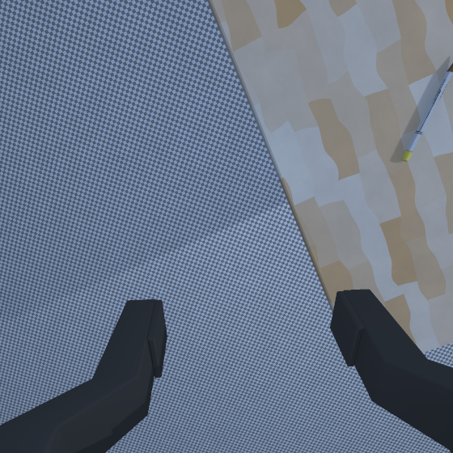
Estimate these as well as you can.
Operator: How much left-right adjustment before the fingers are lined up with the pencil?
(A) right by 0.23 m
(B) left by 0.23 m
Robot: A
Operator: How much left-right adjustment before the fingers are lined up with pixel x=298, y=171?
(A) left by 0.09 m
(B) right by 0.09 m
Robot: B
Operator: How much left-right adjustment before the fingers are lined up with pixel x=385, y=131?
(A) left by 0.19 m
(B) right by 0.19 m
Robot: B
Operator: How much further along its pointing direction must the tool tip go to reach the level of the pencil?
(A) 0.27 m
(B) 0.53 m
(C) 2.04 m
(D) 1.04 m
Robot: A
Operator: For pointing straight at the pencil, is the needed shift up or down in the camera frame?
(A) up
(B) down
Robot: A
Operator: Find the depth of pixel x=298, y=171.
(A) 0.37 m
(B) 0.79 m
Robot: A
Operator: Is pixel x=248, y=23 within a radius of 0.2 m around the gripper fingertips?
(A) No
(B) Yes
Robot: A
